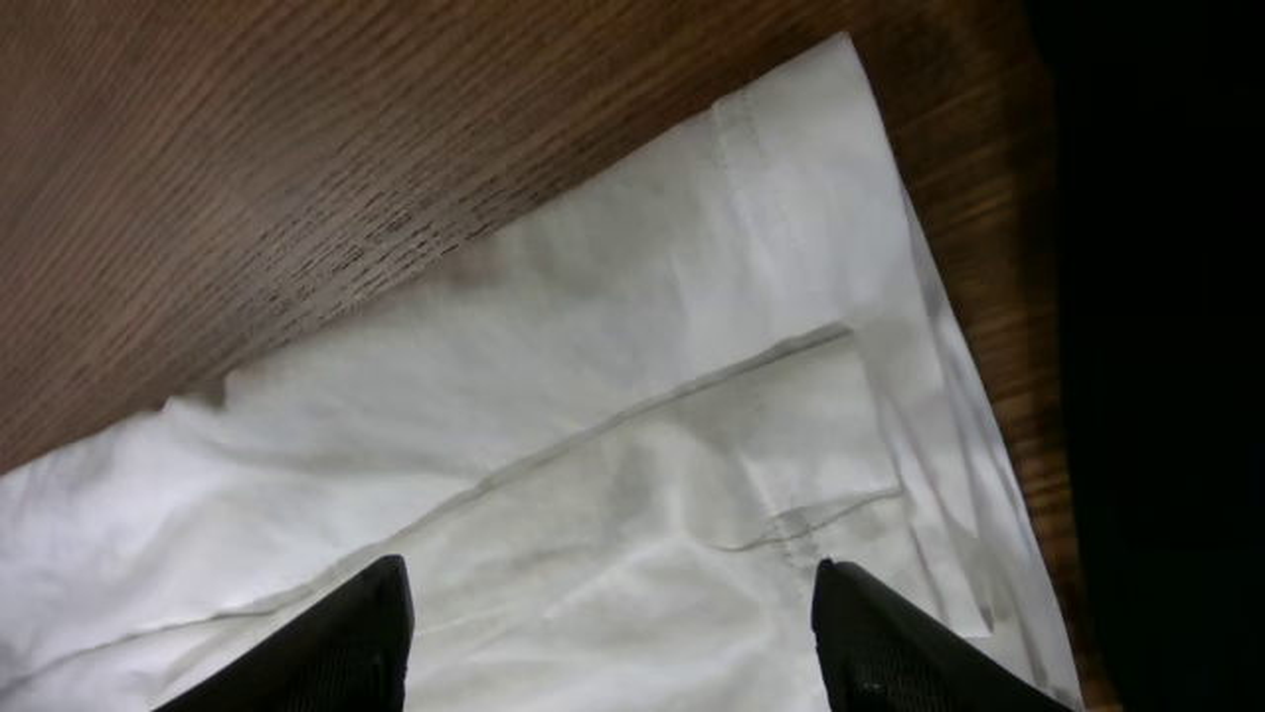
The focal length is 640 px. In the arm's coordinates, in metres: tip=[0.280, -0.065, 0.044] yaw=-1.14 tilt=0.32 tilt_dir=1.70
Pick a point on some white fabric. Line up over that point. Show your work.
White fabric: at (657, 406)
Spot straight below the gripper: (691, 449)
Gap right in the picture ≈ -0.008 m
Gap up in the picture ≈ 0.008 m
Picture right, in the arm's axes = (cos(yaw), sin(yaw)) = (cos(-1.14), sin(-1.14)) = (0.418, -0.909)
Picture up, in the arm's axes = (-sin(yaw), cos(yaw)) = (0.909, 0.418)
Move = gap right · picture right + gap up · picture up = -0.008 · (0.418, -0.909) + 0.008 · (0.909, 0.418) = (0.004, 0.011) m
Target = tip + move = (0.280, -0.065) + (0.004, 0.011) = (0.284, -0.054) m
Distance to move = √(0.004² + 0.011²) = 0.012 m
Lined up before moving (within 0.02 m)? 0.012 < 0.02, so yes
